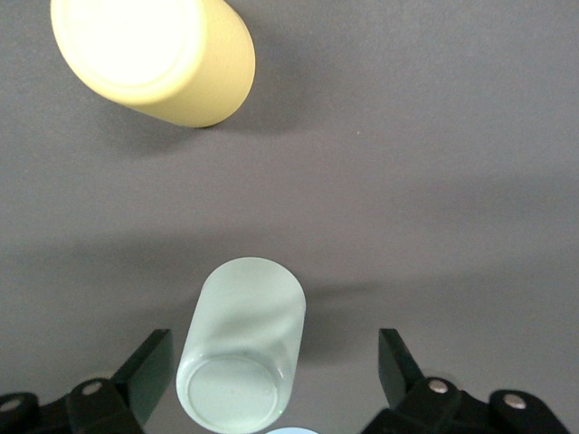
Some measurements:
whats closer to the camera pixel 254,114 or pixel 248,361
pixel 248,361
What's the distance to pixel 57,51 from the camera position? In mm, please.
204
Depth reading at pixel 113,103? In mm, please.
212
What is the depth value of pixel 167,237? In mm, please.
235
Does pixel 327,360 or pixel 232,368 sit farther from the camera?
pixel 327,360
